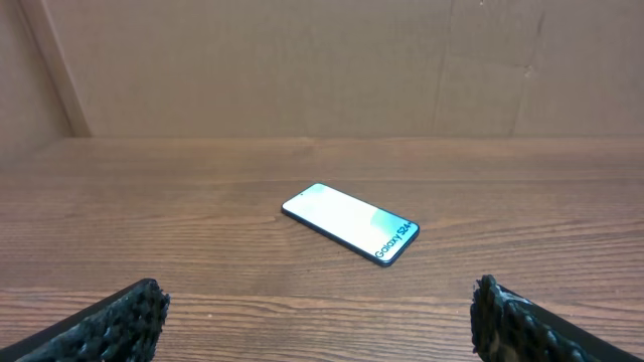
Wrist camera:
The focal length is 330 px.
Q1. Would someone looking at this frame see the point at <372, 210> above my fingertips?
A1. yes

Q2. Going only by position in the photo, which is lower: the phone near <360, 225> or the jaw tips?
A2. the jaw tips

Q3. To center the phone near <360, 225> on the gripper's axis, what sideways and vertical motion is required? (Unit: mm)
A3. right: 44 and down: 140

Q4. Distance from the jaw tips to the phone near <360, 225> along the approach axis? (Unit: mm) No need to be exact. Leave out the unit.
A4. 247

